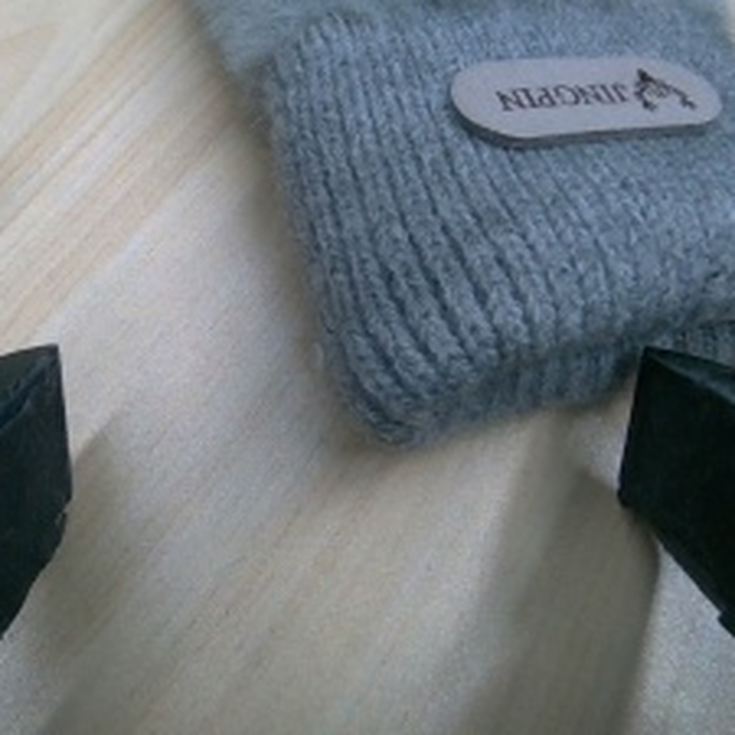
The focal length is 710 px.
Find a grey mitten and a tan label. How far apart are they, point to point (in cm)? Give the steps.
Grey mitten: pixel (511, 262), depth ≈ 8.7 cm
Tan label: pixel (550, 99), depth ≈ 9.8 cm
Offset in the image plane ≈ 2.6 cm
Depth offset = 9.8 − 8.7 = 1.1 cm
Total distance = √(offset in the image plane² + depth offset²) = √(2.6² + 1.1²) = 2.8 cm
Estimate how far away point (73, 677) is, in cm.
9.3
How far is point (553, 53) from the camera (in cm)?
10.6
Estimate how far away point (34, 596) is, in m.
0.098
